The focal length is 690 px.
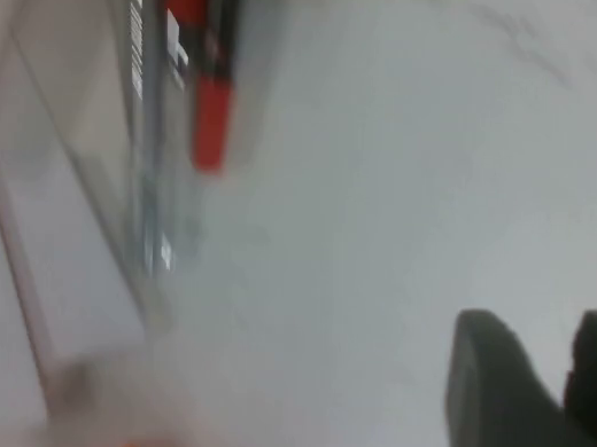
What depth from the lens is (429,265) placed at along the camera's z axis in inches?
8.91

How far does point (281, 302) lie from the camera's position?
23.0 cm

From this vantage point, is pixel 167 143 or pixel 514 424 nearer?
pixel 514 424

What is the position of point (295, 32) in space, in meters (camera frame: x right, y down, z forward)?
(-0.001, -0.057, 0.210)

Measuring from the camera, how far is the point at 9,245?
22.3cm

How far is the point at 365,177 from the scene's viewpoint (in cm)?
22.0

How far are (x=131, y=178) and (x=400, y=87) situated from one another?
0.09m

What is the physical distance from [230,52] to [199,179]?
42 millimetres

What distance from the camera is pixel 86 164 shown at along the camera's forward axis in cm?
21.8

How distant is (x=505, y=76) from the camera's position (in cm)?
21.2

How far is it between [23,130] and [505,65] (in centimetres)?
14.8

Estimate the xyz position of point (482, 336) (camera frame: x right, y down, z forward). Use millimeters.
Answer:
(27, 16, 102)

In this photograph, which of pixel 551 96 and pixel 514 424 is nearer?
pixel 514 424

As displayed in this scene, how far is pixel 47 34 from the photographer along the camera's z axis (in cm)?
20.7

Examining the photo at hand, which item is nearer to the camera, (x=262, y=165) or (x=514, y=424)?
(x=514, y=424)

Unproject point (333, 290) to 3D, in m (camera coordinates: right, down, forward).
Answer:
(0.012, 0.022, 0.229)

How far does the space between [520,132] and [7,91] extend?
6.18 inches

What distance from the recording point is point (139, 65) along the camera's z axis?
0.21m

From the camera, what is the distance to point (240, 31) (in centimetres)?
20.8
